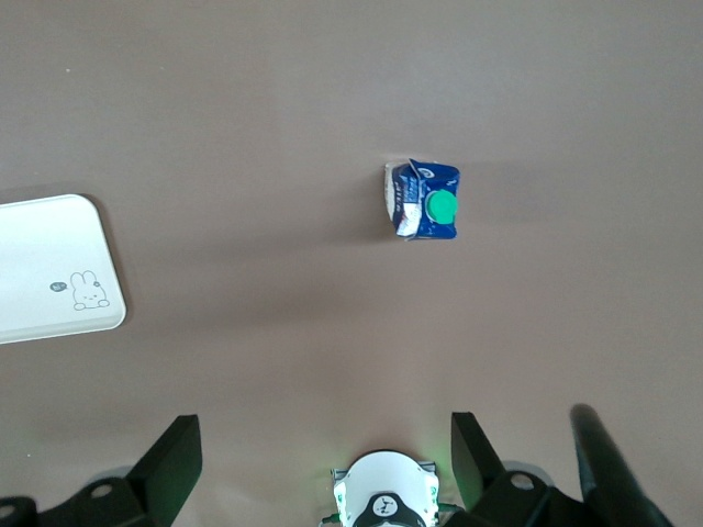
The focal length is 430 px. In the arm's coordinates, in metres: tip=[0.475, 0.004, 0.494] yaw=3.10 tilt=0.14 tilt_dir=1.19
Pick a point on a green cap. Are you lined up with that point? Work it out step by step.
Green cap: pixel (443, 205)
Where the gripper would land: (359, 223)
Offset right in the image ≈ 0.092 m
Offset up in the image ≈ 0.049 m
Image right, in the arm's axes = (cos(yaw), sin(yaw)) = (cos(3.10), sin(3.10)) = (-0.999, 0.042)
Image up, in the arm's axes = (-sin(yaw), cos(yaw)) = (-0.042, -0.999)
Move = offset right * image right + offset up * image up = 0.092 * (-0.999, 0.042) + 0.049 * (-0.042, -0.999) = (-0.094, -0.045) m
Target = tip + move = (0.475, 0.004) + (-0.094, -0.045) = (0.381, -0.041) m
Length of the move = sqrt((-0.094)^2 + (-0.045)^2) = 0.104 m
Lined up (within 0.02 m)? 0.104 >= 0.02, so no
